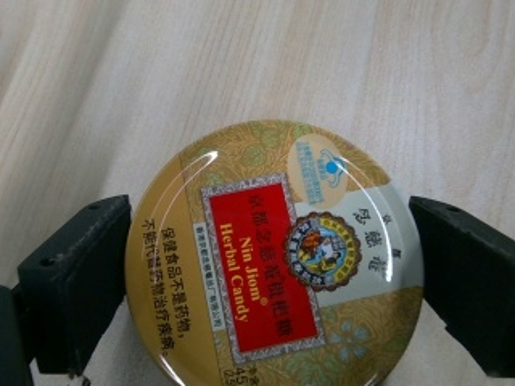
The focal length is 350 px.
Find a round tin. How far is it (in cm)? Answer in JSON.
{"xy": [276, 269], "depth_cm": 8.1}
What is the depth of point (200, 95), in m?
0.12
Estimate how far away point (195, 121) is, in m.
0.12
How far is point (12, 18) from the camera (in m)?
0.12
